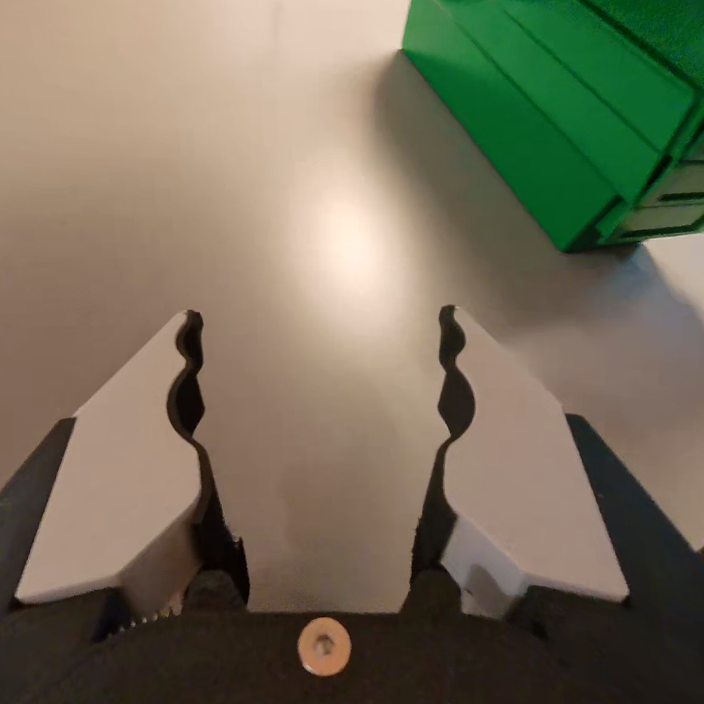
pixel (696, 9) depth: 19.4 centimeters
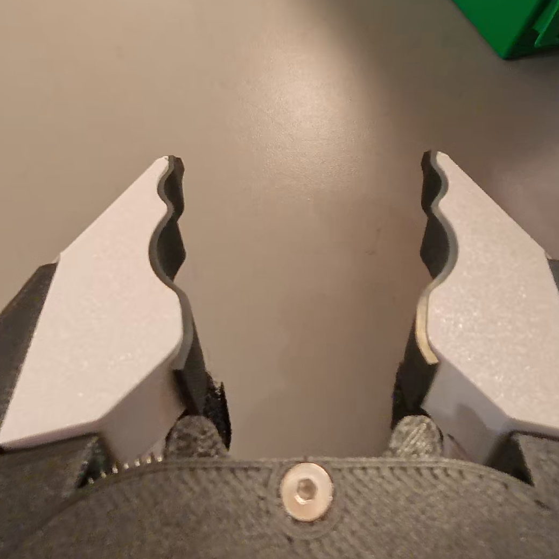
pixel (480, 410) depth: 6.6 centimeters
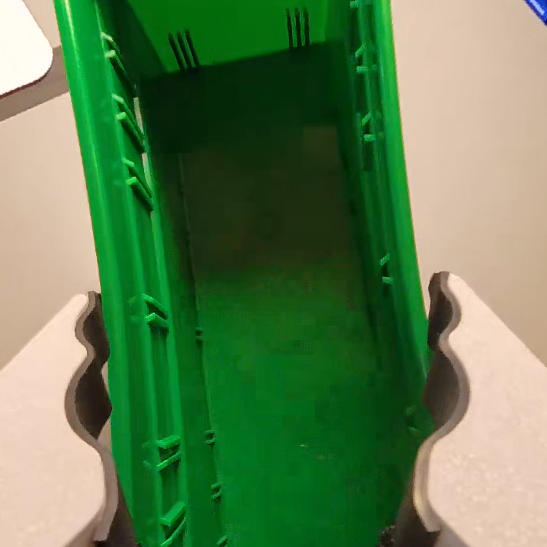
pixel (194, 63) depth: 26.7 centimeters
